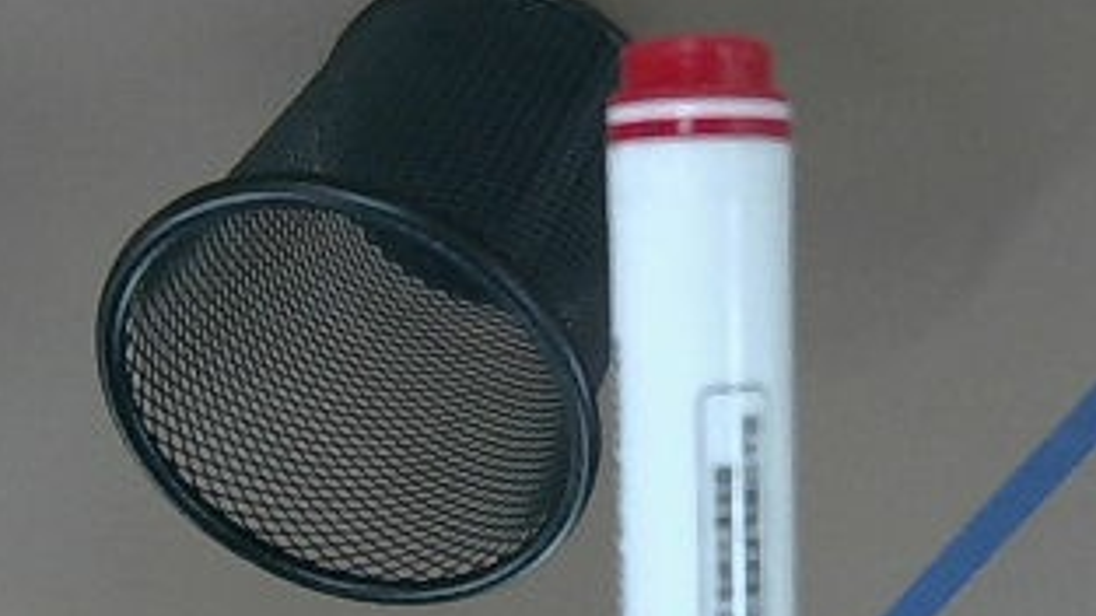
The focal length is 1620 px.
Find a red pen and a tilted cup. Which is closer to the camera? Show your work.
Red pen: at (709, 607), depth ≈ 12.1 cm
Tilted cup: at (369, 341), depth ≈ 35.8 cm
Comparison: 12.1 < 35.8
Closer: red pen
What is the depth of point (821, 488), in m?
0.39
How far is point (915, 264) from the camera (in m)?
0.35
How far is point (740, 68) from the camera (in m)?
0.12
